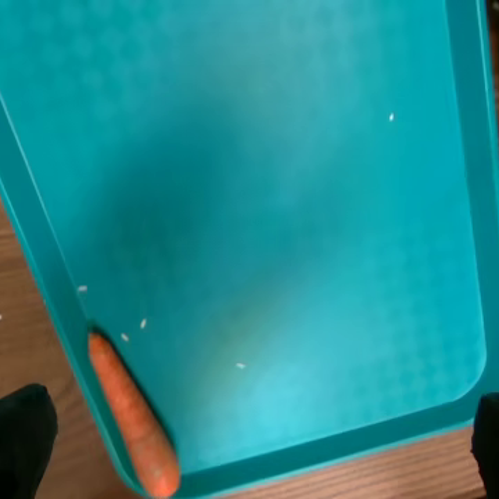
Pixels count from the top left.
Q1. From the wrist camera view, is the carrot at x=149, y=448 on the gripper's left side? Yes or no?
A1. Yes

Q2. Compute the distance along the gripper's forward axis from the finger tips to the carrot. Use a full sentence.
A2. The fingertips would come level with the carrot after a forward move of 145mm.

Q3. For the carrot, give the up-or-down offset from the gripper's boresight in the wrist image. Use a full sentence.
A3. On the wrist cam picture, the carrot is away from where the fingers aim, vertically, by 184mm down.

